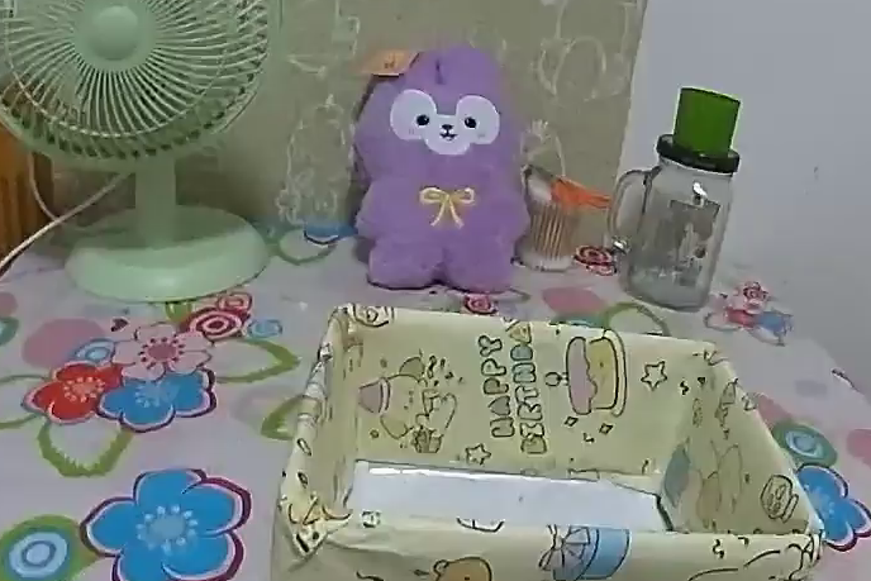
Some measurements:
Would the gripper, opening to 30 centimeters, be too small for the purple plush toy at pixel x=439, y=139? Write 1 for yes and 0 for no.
0

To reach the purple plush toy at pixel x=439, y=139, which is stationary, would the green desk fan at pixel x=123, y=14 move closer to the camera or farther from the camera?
farther

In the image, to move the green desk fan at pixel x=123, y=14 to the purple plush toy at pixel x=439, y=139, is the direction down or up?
down

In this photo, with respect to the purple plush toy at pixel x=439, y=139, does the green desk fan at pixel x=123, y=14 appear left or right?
left

